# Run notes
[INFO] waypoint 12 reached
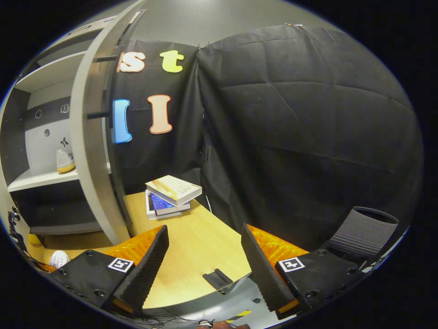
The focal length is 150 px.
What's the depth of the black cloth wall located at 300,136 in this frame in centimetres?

55.2 cm

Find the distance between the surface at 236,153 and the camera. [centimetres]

85.0 cm

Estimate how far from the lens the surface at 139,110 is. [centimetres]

72.0 cm

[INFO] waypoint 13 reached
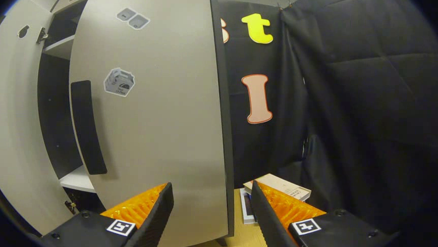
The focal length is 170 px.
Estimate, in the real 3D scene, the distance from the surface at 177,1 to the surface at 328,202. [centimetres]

115.3 cm

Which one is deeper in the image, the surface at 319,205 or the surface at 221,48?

The surface at 319,205

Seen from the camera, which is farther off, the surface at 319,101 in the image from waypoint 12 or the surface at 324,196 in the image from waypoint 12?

The surface at 324,196 in the image from waypoint 12

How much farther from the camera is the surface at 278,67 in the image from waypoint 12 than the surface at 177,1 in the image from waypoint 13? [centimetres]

29.6 cm

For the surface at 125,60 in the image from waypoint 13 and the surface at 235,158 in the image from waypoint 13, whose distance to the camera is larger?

The surface at 235,158 in the image from waypoint 13

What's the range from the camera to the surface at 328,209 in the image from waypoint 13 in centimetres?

65.8 cm

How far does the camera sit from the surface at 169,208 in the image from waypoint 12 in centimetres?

61.3 cm

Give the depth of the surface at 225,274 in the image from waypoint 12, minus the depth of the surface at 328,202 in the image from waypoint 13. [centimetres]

-34.2 cm

